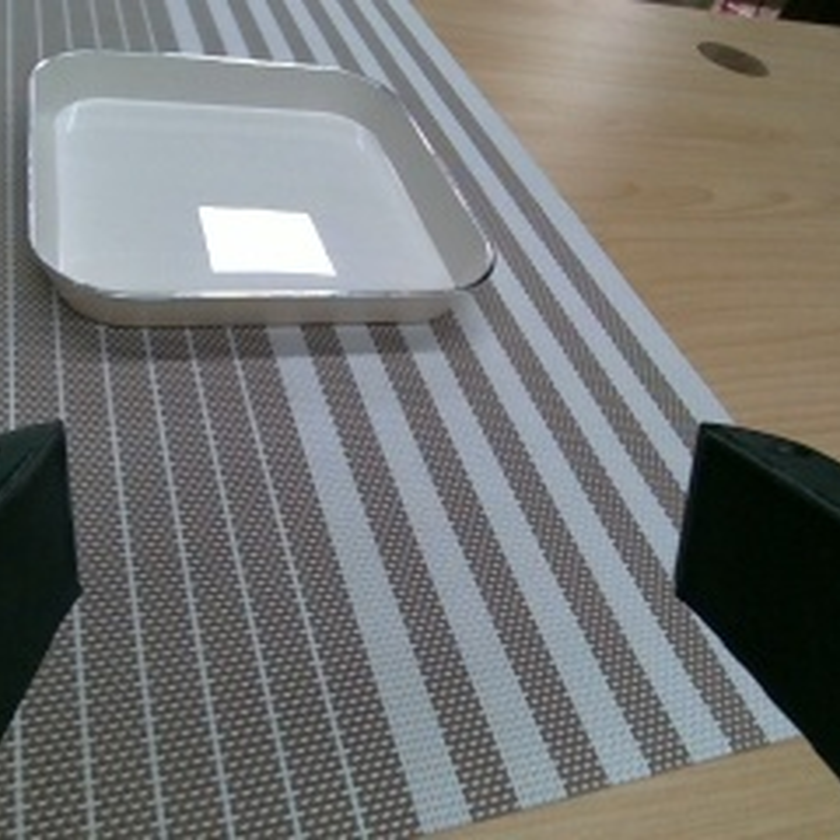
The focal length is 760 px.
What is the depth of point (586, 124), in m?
0.386
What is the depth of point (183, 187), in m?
0.281
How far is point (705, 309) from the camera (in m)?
0.295
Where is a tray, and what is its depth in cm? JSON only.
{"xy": [246, 197], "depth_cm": 28.4}
